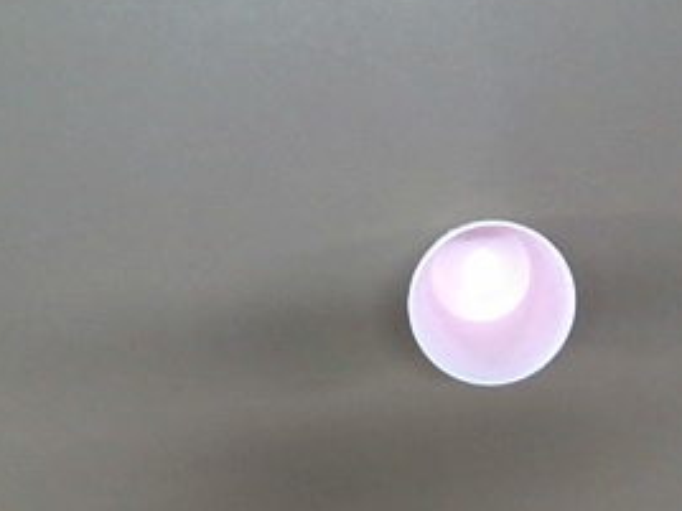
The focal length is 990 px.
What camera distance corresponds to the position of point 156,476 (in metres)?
0.554

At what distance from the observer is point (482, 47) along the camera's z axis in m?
0.508

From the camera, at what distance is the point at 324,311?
53.4 centimetres

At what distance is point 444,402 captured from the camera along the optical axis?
0.539 meters

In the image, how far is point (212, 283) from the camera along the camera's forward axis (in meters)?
0.535

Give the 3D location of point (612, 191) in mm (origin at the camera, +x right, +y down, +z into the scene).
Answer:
(144, -33, 517)

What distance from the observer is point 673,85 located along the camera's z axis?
1.661 ft

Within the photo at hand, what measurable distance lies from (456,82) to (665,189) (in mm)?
124

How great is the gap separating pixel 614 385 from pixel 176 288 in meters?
0.244

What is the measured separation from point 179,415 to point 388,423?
4.54 inches

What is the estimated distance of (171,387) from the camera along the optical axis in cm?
54.5

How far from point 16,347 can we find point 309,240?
171 millimetres

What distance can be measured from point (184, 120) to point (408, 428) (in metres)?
0.205

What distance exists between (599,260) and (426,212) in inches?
3.80

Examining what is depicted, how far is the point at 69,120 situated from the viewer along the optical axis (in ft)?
1.719

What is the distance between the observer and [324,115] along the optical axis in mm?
518

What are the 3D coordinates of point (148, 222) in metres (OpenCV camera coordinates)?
(-0.101, -0.017, 0.531)

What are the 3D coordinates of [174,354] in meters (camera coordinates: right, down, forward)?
(-0.090, 0.055, 0.542)
